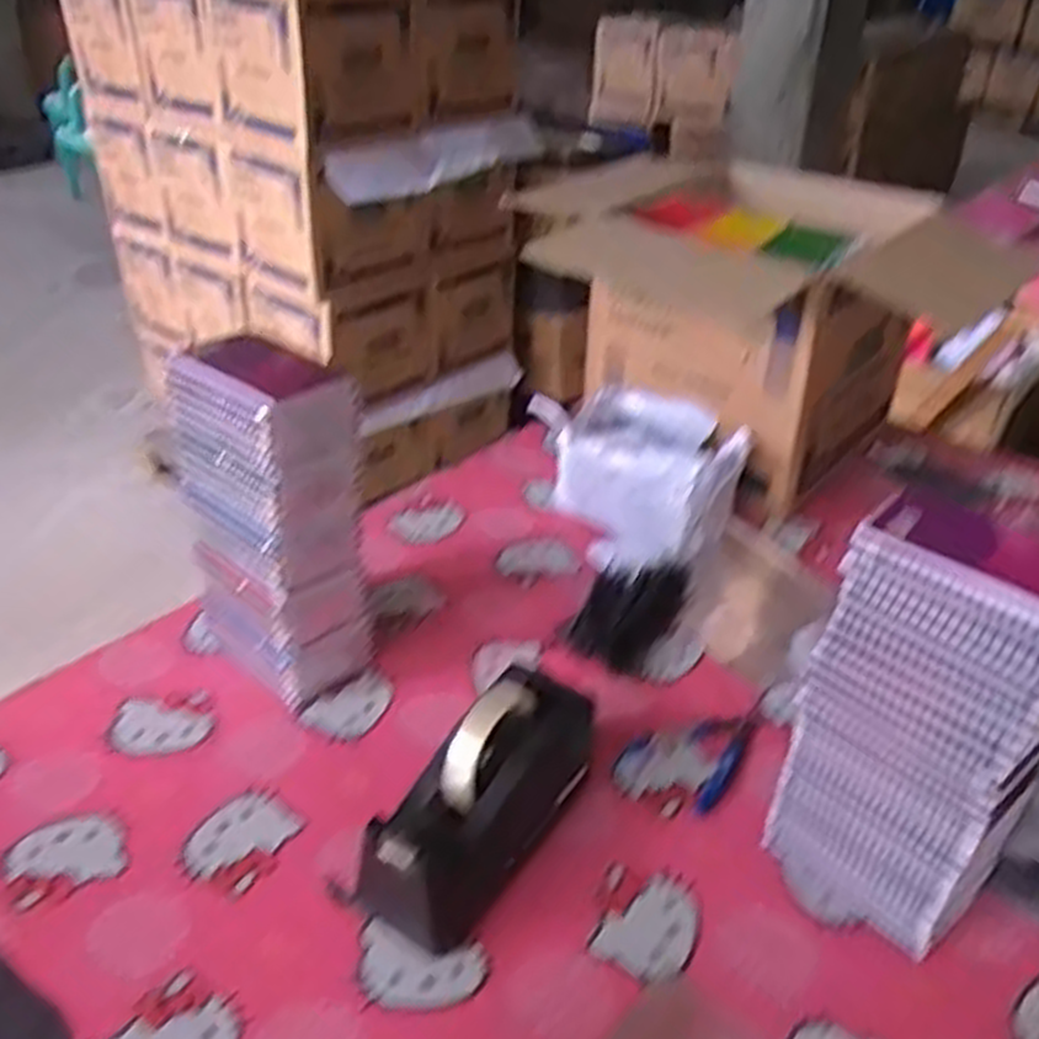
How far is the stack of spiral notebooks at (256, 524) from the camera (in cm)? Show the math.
Edge pixels: (266, 340), (287, 705)
Real size: about 30.8 cm
Apparent size = sqrt((287 - 266)^2 + (705 - 340)^2) = 366 px
Focal length: about 980 px
Depth = focal length * real size / apparent size = 980 * 30.8 / 366 = 82.5 cm
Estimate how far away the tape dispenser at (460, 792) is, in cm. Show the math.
Edge pixels: (568, 686), (387, 924)
Real size: about 21.2 cm
Apparent size = sqrt((568 - 387)^2 + (924 - 686)^2) = 299 px
Depth = focal length * real size / apparent size = 980 * 21.2 / 299 = 69.5 cm
